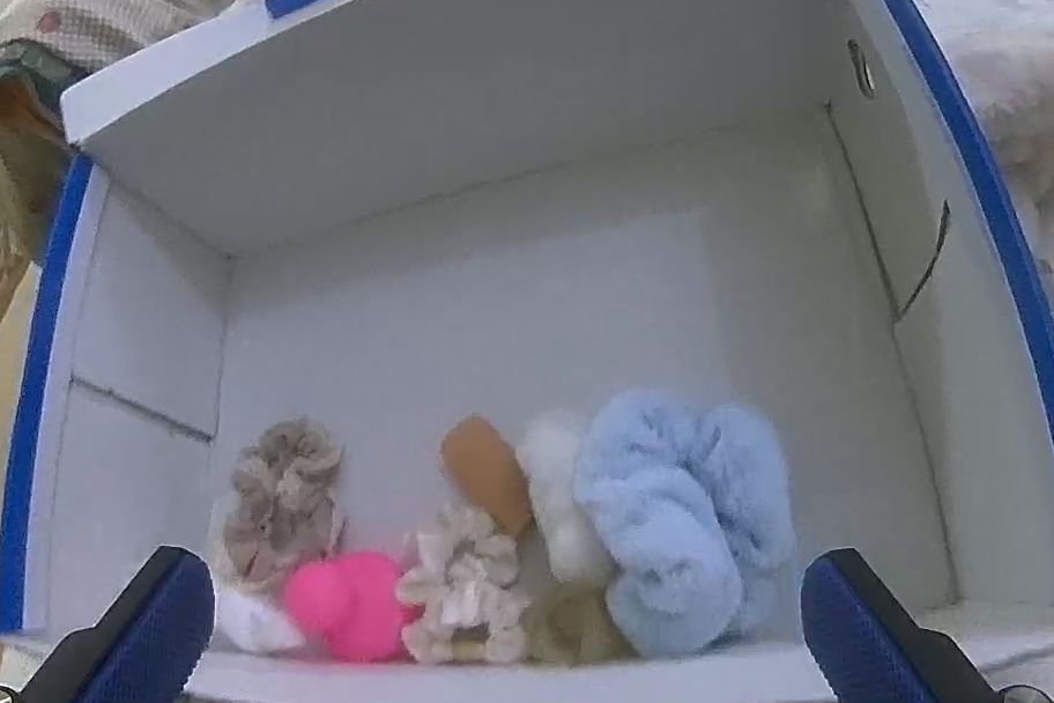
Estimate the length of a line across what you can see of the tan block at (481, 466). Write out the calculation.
Actual size ≈ 5.1 cm
Endpoints: (450, 430), (532, 526)
Size in the image = sqrt((532 - 450)^2 + (526 - 430)^2) = 126 px
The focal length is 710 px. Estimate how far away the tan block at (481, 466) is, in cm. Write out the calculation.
Distance = focal length * actual size / size in the image = 710 * 5.1 / 126 = 28.7 cm
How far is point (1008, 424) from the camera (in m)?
0.143
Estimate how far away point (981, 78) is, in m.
0.221
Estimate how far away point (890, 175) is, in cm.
22.1
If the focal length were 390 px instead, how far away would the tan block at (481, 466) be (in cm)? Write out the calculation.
Distance = focal length * actual size / size in the image = 390 * 5.1 / 126 = 15.8 cm
